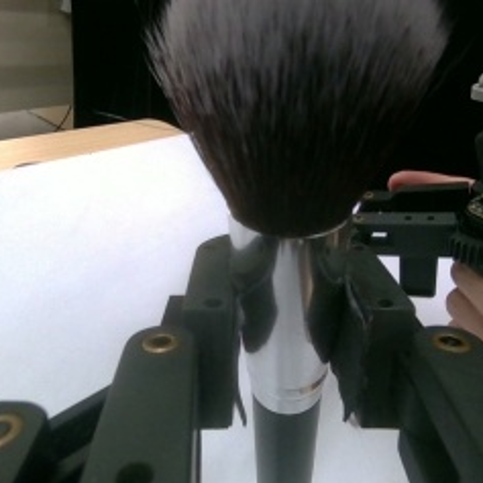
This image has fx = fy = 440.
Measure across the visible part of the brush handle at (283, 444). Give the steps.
True size ≈ 1.6 cm
Edge pixels: (255, 444), (314, 444)
Size in the image = 314 - 255 = 59 px
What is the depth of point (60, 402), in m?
0.222
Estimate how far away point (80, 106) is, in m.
1.326
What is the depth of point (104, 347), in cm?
25.8
